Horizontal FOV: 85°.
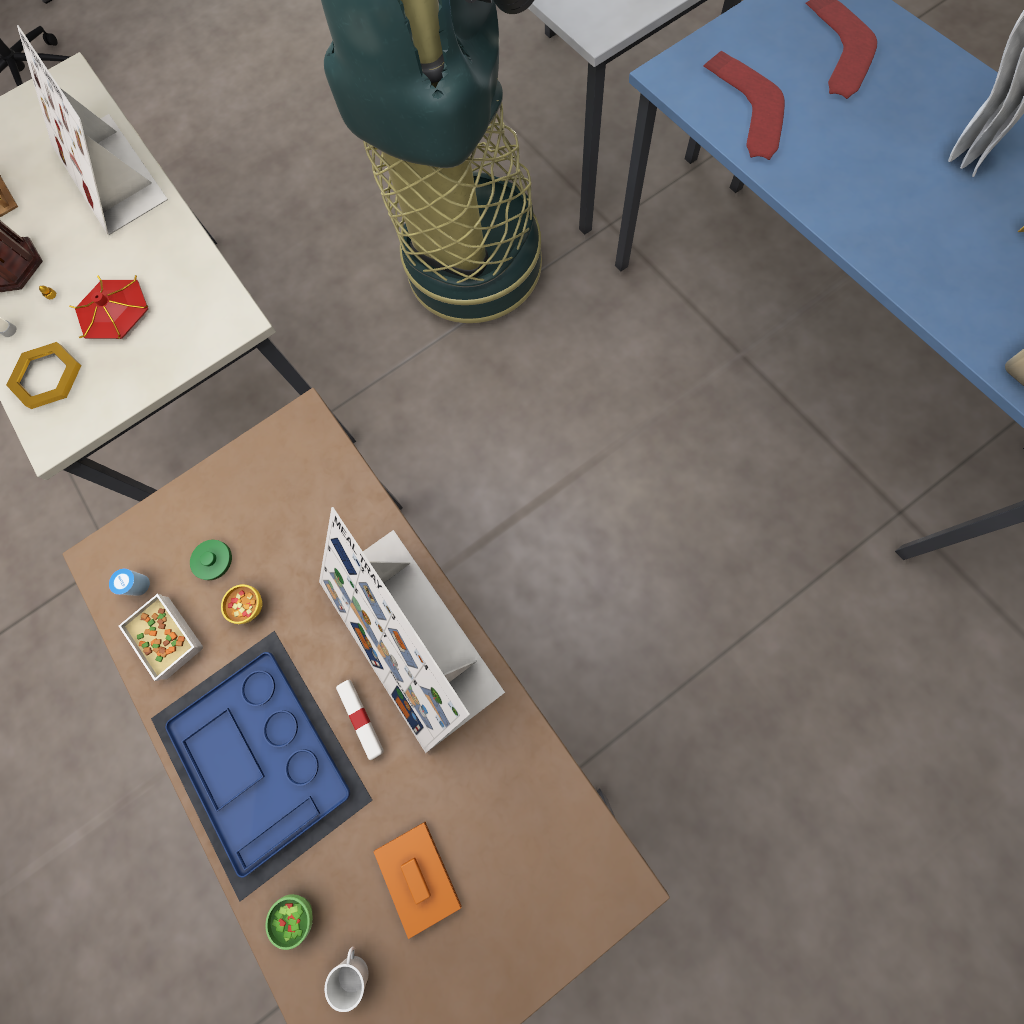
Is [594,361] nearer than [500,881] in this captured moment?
No

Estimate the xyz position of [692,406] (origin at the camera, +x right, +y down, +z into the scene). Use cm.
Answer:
(68.4, -40.0, 212.0)

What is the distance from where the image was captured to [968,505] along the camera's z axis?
76.52 inches

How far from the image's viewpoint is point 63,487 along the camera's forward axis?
2220mm

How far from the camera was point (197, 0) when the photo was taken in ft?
9.71

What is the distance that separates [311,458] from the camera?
129.4 centimetres

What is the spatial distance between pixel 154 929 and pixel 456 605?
1.62 meters

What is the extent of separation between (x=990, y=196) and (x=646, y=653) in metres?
1.54

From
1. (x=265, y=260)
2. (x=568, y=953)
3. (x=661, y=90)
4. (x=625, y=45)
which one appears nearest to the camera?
(x=568, y=953)

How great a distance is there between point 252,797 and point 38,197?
1799 mm

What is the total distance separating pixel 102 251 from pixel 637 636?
197.6cm

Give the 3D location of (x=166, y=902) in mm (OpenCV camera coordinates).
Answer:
(-1102, 1246, 1784)

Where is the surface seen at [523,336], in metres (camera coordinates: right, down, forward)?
(0.046, -0.708, 2.257)

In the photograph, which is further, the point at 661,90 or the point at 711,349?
the point at 711,349

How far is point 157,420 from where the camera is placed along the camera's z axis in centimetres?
227.3

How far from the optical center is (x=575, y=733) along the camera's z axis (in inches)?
72.18

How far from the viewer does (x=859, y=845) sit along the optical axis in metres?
1.69

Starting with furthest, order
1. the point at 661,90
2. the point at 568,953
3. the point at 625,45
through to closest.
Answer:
the point at 625,45 → the point at 661,90 → the point at 568,953

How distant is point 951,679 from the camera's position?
5.893 feet

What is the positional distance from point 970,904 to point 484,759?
1.63m

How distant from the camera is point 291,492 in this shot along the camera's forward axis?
4.179ft

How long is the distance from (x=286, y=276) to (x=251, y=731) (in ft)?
6.58

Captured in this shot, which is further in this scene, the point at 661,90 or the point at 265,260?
the point at 265,260
